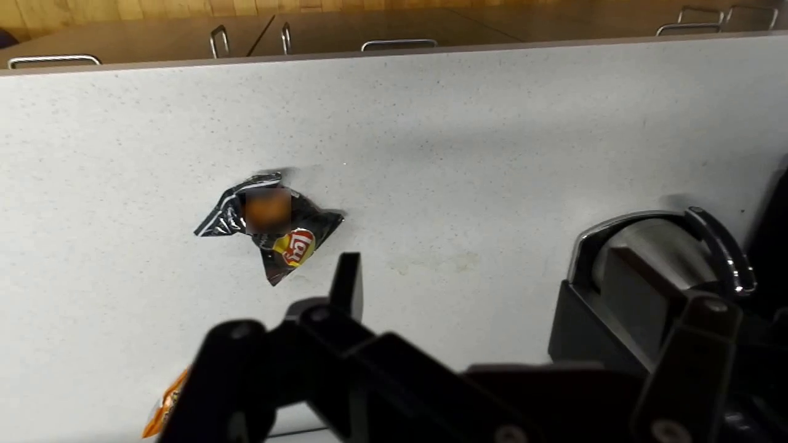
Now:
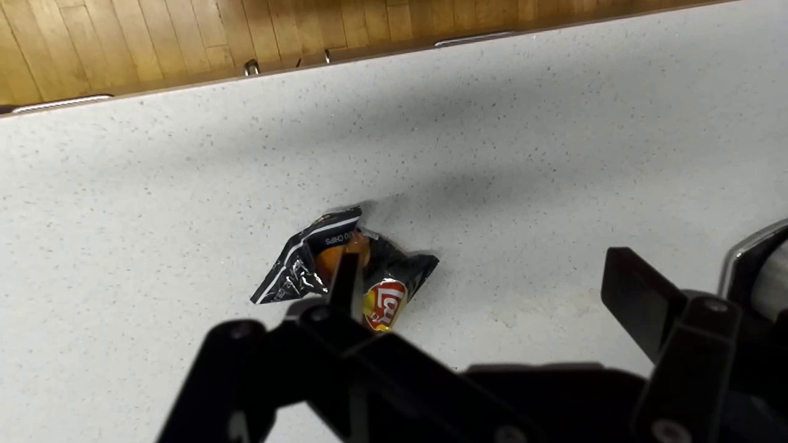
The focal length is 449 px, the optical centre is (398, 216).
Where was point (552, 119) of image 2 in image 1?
[440, 120]
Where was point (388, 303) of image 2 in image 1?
[298, 245]
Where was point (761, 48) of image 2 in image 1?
[608, 83]
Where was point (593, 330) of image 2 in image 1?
[469, 284]
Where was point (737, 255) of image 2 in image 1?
[583, 237]
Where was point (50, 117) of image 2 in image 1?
[44, 79]
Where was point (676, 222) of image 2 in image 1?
[537, 208]
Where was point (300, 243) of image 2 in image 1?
[233, 195]
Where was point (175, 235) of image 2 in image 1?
[139, 178]
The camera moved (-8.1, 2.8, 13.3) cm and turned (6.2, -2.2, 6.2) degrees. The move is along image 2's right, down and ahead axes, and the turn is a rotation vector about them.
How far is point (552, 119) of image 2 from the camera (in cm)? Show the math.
In image 1: (440, 120)
Lens distortion: small
Without the rotation = (440, 120) rotated by (-6.2, 2.2, -6.2) degrees = (449, 165)
Disparity in x = 449 - 552 = -103 px
Pixels from centre = 449 - 398 = 51 px
Depth = (focal length * move right - pixels from centre * move ahead) / disparity = (449 * (-8.1) - 51 * 13.3) / (-103) = (-3636.9 - 678.3) / (-103) = -4315.2 / (-103) = 41.9 cm
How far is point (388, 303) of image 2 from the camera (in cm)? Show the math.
In image 1: (298, 245)
Lens distortion: small
Without the rotation = (298, 245) rotated by (-6.2, 2.2, -6.2) degrees = (321, 304)
Disparity in x = 321 - 388 = -67 px
Pixels from centre = 321 - 398 = -77 px
Depth = (focal length * move right - pixels from centre * move ahead) / disparity = (449 * (-8.1) - (-77) * 13.3) / (-67) = (-3636.9 - (-1024.1)) / (-67) = -2612.8 / (-67) = 39.0 cm
